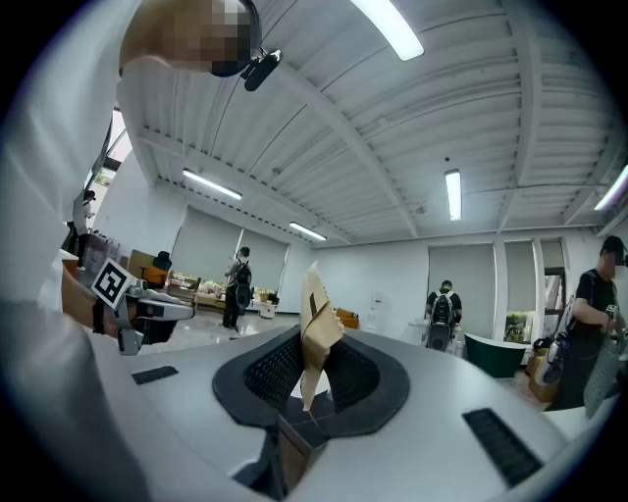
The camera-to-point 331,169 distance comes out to seven feet.
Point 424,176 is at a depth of six feet.
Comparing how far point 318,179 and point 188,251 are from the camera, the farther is point 188,251.
